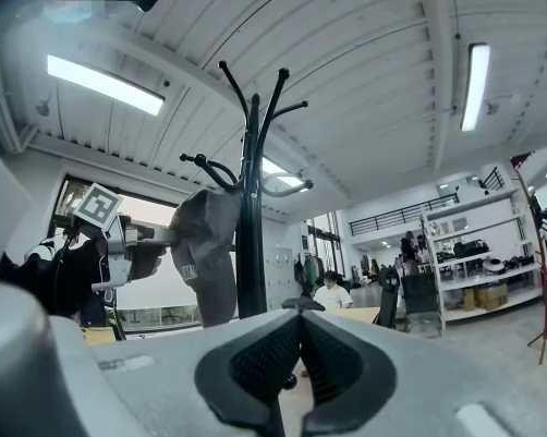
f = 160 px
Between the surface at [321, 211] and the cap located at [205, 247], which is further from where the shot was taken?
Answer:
That would be the surface at [321, 211].
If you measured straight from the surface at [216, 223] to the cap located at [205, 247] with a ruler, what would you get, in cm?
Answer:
Around 5cm.
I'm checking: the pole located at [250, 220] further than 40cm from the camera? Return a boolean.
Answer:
False
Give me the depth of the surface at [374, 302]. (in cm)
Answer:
Roughly 427cm from the viewpoint.
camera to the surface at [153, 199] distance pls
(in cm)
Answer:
Roughly 268cm from the viewpoint.
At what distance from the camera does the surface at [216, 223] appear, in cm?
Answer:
About 30cm.
